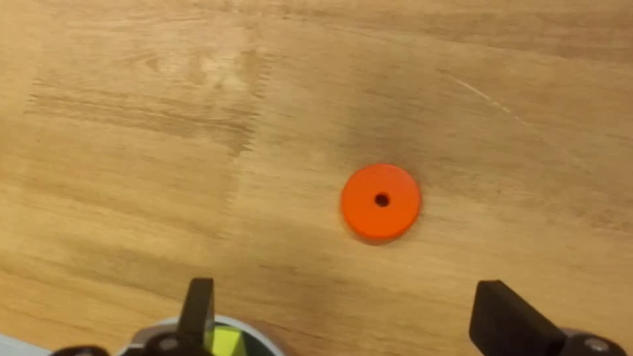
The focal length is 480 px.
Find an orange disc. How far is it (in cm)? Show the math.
Position in the image: (379, 195)
Opposite edges: (352, 230), (408, 174)
Span in the image = √((408 - 352)² + (230 - 174)²) = 79 px
True span ≈ 3.7 cm
Distance from the camera = focal length × true span / span in the image = 480 × 3.7 / 79 = 22.5 cm
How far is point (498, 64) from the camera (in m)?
0.24
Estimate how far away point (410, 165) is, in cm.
24.0
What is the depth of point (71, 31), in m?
0.28
